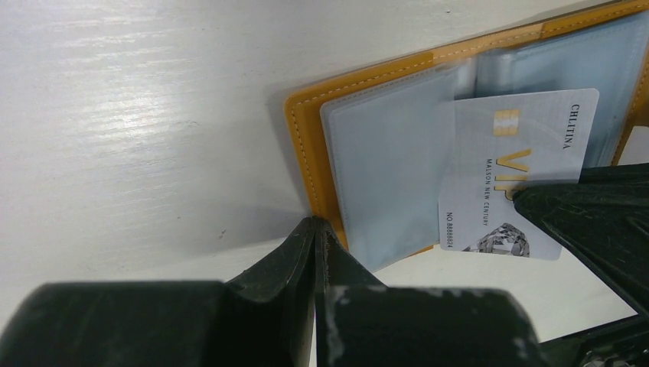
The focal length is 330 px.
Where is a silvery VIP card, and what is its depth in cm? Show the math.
Position in the image: (521, 131)
Opposite edges: (453, 158), (578, 179)
Size in pixels = sqrt((578 - 453)^2 + (179 - 158)^2) = 127 px
Physical size ≈ 4.9 cm
Distance from the camera = focal length * physical size / size in pixels = 330 * 4.9 / 127 = 12.7 cm
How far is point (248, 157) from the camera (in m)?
0.126
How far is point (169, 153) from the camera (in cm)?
11.7
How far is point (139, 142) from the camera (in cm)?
11.3
